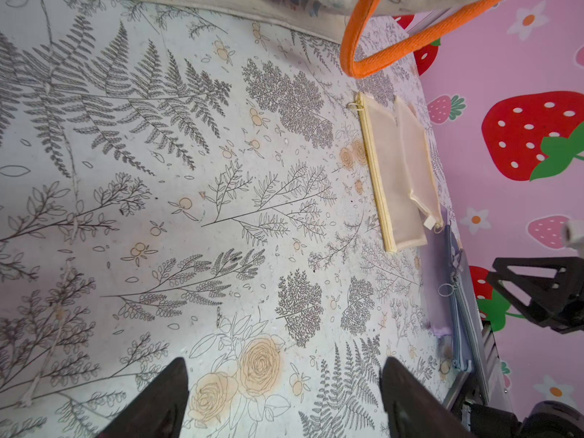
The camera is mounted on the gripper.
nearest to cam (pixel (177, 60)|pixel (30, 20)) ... pixel (30, 20)
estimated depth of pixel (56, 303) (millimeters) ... 121
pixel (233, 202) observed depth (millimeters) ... 200
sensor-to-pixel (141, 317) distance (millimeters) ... 143
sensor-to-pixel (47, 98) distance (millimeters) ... 138
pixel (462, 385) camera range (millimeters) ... 401
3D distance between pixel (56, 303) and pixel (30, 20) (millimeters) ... 150
